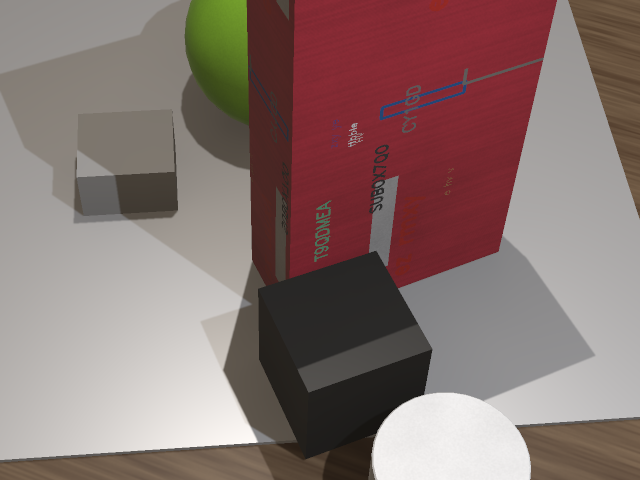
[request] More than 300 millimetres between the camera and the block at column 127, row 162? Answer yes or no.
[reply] yes
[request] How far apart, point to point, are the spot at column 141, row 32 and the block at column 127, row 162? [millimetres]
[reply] 99
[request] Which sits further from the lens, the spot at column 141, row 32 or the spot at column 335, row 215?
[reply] spot at column 141, row 32
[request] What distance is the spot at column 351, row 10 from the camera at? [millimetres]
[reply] 339
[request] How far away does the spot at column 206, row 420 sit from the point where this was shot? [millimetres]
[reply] 423
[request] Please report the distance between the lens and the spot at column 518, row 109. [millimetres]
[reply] 408
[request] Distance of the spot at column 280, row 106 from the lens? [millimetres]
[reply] 369
